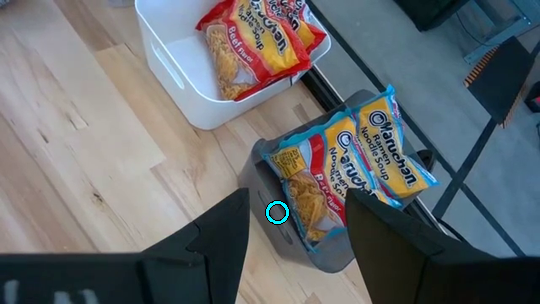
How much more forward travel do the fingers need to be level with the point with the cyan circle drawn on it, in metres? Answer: 0.125 meters
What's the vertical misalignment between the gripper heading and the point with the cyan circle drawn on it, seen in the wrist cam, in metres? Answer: 0.087 meters down
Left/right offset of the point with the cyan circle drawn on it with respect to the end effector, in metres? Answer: 0.009 meters to the left
